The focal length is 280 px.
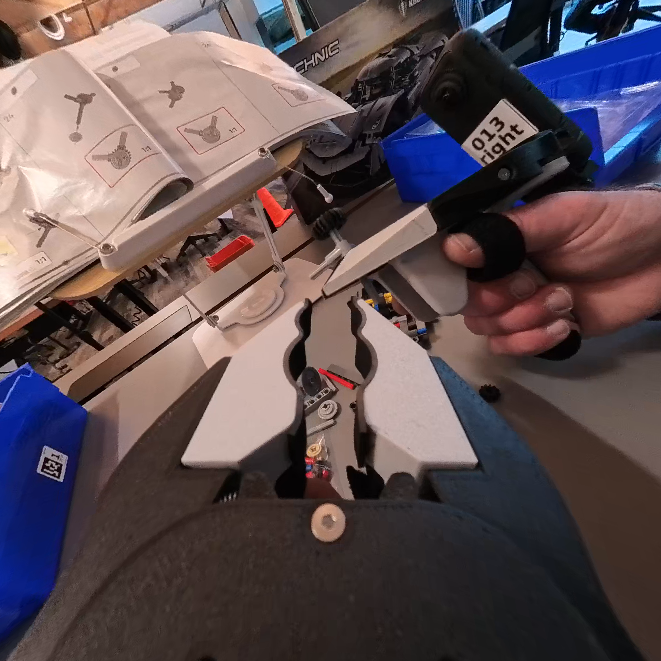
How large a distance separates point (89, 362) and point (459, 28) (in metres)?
0.939

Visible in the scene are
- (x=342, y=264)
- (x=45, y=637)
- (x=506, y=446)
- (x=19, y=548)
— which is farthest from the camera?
(x=19, y=548)

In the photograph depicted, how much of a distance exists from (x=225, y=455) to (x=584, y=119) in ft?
1.200

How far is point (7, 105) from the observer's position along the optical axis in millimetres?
276

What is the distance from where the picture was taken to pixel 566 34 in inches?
106.58

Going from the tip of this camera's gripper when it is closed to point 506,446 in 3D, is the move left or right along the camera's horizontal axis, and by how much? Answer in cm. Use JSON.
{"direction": "right", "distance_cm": 4.2}

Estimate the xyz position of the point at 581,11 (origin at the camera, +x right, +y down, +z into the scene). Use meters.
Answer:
(2.214, -2.812, 2.448)

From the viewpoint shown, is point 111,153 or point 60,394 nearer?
point 111,153

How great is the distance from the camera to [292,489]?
0.659 ft

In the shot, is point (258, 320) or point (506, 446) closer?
point (506, 446)

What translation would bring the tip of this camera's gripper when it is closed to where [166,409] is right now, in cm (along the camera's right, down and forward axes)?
(-19.9, 11.1, 18.4)

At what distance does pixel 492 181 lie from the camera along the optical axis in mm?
130

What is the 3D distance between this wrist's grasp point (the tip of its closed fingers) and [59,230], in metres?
0.302

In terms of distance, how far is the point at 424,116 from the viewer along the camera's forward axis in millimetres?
460

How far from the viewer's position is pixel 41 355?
3.289 m

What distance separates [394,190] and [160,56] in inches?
15.73

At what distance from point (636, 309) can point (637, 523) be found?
10.9 centimetres

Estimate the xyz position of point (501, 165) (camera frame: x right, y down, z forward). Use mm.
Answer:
(80, -77, 129)

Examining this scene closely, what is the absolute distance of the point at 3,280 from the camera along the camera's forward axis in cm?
25.4

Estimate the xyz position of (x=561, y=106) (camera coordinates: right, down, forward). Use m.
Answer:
(0.314, -0.304, 0.377)

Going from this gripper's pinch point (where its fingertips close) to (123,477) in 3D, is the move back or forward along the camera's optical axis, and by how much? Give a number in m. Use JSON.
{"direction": "back", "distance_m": 0.092}

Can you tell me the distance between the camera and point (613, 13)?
7.707ft

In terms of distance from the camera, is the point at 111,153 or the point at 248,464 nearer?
the point at 248,464

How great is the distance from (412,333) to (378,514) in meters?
0.216

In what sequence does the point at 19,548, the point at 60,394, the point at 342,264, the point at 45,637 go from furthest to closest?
the point at 60,394 > the point at 19,548 > the point at 342,264 > the point at 45,637

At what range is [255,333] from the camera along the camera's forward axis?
38.8 centimetres

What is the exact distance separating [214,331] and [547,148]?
426mm
